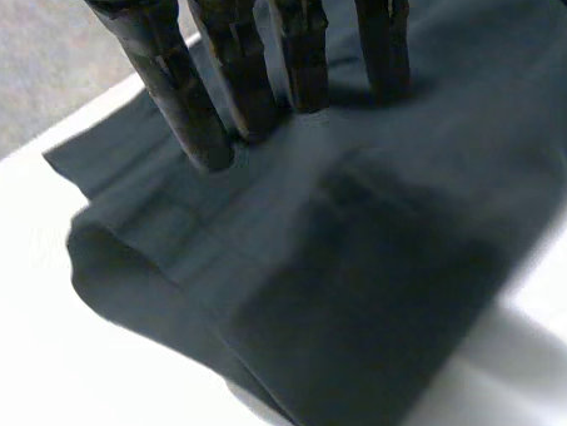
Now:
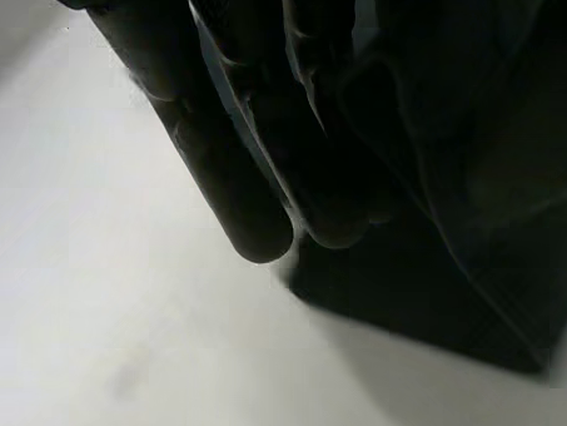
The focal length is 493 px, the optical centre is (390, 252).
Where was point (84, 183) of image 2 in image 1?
[57, 255]
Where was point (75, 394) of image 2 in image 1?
out of view
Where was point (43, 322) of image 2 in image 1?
out of view
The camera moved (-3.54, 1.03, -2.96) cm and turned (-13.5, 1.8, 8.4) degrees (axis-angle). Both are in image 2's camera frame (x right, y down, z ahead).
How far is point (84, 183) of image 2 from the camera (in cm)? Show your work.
In image 1: (57, 255)
Lens distortion: small
With the camera's turn undone = (57, 255) rotated by (13.5, -1.8, -8.4) degrees = (24, 188)
Disparity in x = 24 - 84 = -60 px
Pixels from centre = 24 - 390 = -366 px
Depth = (focal length · move right - pixels from centre · move ahead) / disparity = (493 · (-3.54) - (-366) · (-2.96)) / (-60) = (-1745.22 - 1083.36) / (-60) = -2828.58 / (-60) = 47.1 cm
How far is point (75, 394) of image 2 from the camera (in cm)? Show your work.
In image 1: out of view, so can't triangulate
Estimated depth ≈ 37.3 cm
